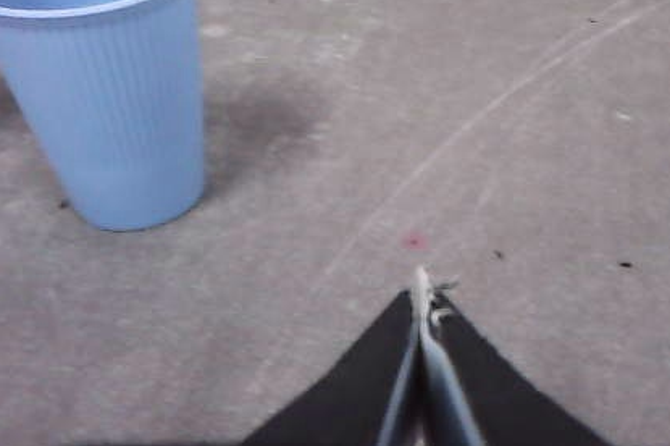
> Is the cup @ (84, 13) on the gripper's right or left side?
left
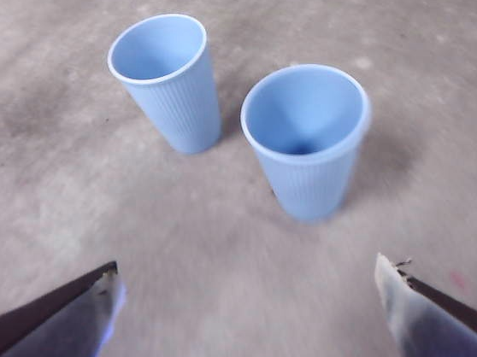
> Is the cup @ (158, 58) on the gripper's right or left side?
left
